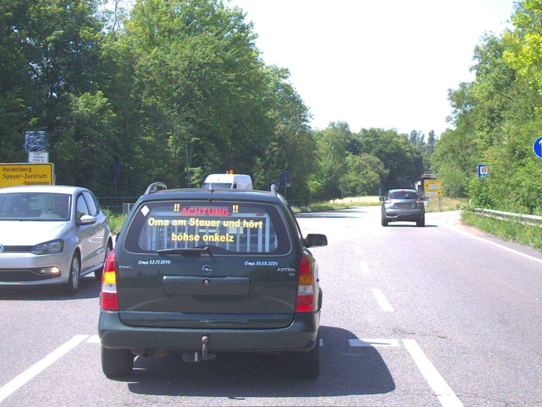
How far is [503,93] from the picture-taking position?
6513cm

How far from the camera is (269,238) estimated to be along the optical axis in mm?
8692

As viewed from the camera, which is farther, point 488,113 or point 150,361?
point 488,113

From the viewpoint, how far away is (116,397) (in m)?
8.20

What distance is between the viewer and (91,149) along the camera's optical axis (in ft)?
195

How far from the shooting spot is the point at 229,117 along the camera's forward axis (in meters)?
79.2

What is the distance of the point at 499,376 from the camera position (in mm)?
9165

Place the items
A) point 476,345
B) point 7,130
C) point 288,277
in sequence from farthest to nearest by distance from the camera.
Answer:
point 7,130 > point 476,345 > point 288,277

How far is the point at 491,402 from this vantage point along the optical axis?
26.6ft

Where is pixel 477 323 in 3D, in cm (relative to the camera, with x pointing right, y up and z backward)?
(225, -130, -1267)

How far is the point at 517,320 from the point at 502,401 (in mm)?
5028

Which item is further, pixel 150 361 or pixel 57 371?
pixel 57 371

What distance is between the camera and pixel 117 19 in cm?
7057

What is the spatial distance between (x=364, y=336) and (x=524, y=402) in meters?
3.60

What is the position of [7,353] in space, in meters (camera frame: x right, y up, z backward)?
(-2.29, -1.29, -10.14)

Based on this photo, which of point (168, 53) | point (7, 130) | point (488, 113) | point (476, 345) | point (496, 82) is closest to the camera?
point (476, 345)

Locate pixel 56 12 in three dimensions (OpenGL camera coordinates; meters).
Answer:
(-11.79, 10.38, -63.69)

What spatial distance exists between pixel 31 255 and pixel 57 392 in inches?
282

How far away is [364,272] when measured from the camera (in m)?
19.7

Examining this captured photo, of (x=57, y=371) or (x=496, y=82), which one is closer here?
(x=57, y=371)

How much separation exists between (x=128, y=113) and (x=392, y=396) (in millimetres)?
57616

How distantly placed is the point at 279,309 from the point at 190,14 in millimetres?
71092

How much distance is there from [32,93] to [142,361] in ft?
166
